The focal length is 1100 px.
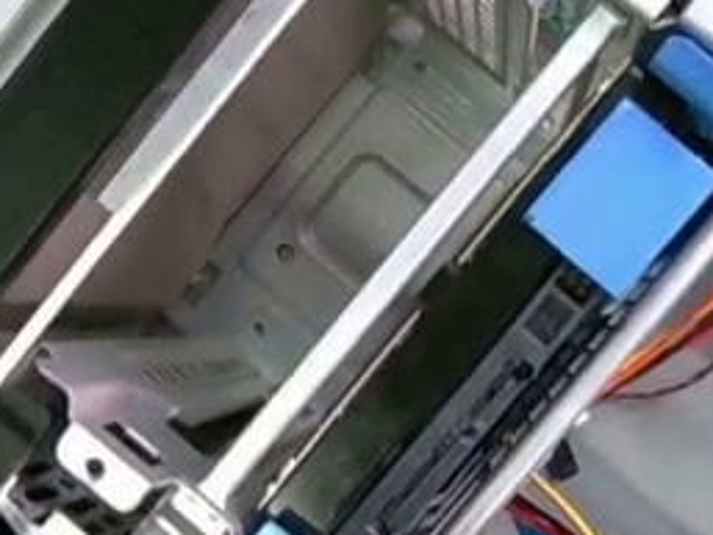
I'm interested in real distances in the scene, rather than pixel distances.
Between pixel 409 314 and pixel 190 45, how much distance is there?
5.6 centimetres

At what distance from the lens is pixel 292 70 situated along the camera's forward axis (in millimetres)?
284

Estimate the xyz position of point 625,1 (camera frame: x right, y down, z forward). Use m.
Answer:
(0.044, -0.043, 0.180)

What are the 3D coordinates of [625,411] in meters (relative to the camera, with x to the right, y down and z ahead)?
(0.083, 0.044, 0.331)

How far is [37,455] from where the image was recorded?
18.4 centimetres

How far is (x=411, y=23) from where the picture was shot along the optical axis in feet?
1.11

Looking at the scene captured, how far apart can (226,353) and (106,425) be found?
12.3cm

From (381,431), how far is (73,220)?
0.200ft

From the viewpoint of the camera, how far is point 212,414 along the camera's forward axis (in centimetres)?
24.8

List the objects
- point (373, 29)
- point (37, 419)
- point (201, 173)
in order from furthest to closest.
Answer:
point (373, 29) → point (201, 173) → point (37, 419)

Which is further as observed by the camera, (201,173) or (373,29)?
(373,29)

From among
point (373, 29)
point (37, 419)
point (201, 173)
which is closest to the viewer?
point (37, 419)

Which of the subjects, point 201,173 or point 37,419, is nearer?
point 37,419

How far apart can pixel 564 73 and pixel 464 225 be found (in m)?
0.03

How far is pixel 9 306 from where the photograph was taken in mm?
180

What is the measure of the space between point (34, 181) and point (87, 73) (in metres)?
0.02

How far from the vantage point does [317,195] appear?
0.34m

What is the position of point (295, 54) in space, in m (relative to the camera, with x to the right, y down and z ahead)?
(-0.014, -0.052, 0.277)

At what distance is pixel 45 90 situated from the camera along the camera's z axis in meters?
0.17

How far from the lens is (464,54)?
1.079 ft

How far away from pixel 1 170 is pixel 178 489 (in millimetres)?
60

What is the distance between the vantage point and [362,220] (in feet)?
1.12

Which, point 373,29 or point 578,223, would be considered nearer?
point 578,223
